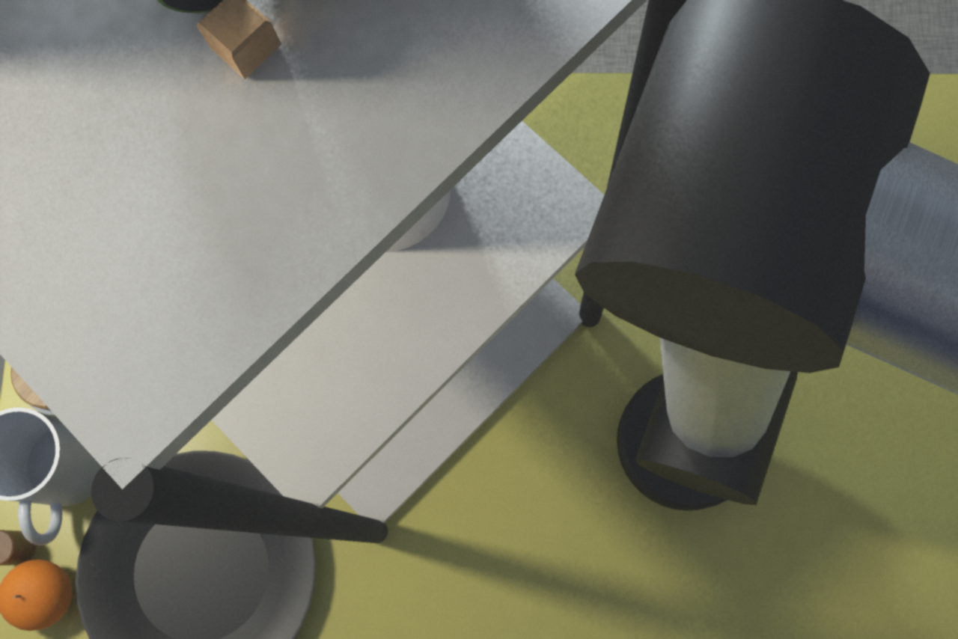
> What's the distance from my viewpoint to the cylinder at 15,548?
36.1 inches
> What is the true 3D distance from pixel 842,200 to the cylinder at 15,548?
32.6 inches
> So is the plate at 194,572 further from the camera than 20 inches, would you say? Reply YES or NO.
YES
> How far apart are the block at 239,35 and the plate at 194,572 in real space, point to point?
27.1 inches
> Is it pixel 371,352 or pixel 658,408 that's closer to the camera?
Pixel 371,352
